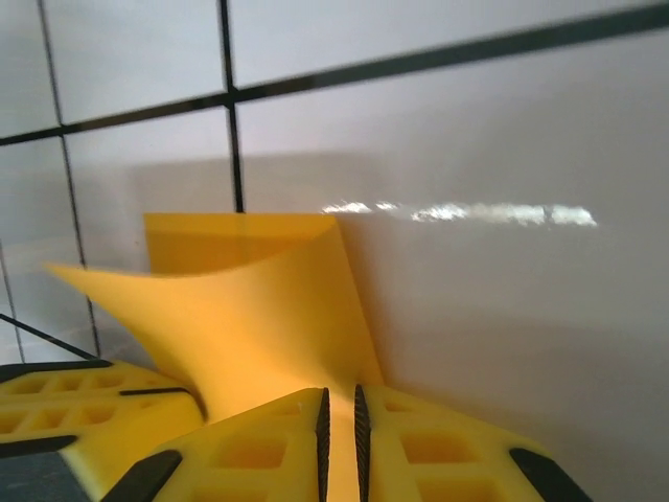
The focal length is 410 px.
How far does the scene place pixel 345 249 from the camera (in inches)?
3.76

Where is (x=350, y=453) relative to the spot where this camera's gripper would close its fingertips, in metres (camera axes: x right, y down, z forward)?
(0.002, 0.016, 0.012)

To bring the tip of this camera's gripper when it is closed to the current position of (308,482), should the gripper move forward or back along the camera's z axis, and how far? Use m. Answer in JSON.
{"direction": "back", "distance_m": 0.035}

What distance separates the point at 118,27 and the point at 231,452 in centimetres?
13.1

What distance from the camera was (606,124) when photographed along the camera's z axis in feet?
0.21

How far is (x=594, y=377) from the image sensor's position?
0.07 meters

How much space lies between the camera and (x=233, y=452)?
7.0cm

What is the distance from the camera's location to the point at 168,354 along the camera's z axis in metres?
0.14

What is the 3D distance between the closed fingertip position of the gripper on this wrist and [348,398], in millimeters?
7

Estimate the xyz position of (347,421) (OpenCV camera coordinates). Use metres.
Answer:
(0.003, 0.041, 0.102)

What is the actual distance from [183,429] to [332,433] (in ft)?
0.20

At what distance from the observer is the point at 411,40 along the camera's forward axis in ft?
0.26

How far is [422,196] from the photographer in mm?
83

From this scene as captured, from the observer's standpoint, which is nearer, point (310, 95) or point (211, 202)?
point (310, 95)

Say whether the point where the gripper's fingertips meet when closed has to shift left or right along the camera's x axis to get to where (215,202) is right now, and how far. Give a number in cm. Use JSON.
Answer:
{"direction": "left", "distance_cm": 3.6}

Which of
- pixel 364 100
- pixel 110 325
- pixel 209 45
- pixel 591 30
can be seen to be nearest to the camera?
pixel 591 30

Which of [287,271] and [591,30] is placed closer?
[591,30]

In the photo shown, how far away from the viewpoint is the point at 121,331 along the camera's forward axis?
166mm

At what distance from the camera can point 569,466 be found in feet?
0.25

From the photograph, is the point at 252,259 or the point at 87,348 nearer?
the point at 252,259

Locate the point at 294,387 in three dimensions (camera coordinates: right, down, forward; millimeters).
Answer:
(-11, 35, 109)

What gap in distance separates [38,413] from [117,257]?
0.06 metres

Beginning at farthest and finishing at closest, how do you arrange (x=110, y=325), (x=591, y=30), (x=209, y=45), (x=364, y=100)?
(x=110, y=325), (x=209, y=45), (x=364, y=100), (x=591, y=30)

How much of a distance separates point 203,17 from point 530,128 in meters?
0.09

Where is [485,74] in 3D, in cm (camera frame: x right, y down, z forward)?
(2.6, -3.2, 7.2)

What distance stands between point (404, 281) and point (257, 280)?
3.4 cm

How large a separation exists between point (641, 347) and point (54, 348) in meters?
0.25
